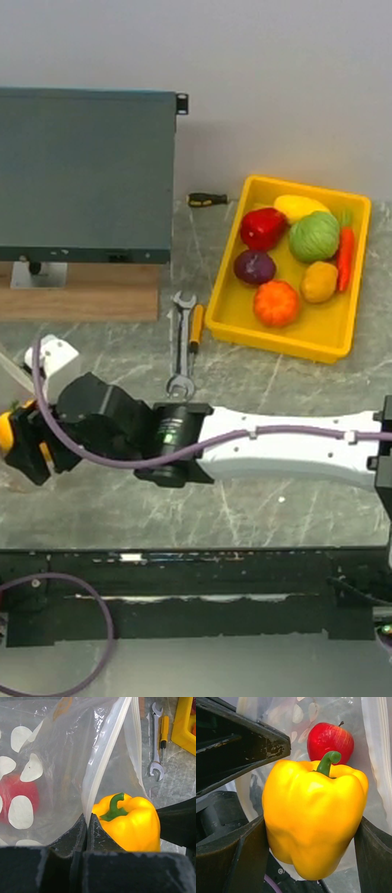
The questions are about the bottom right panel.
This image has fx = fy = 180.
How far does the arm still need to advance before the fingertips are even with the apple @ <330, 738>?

For the fingertips to be even with the apple @ <330, 738>, the arm must advance 15 centimetres.

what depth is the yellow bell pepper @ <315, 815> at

Relative to the camera, the yellow bell pepper @ <315, 815> sits at a depth of 10 centimetres.

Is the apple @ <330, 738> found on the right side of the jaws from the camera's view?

Yes

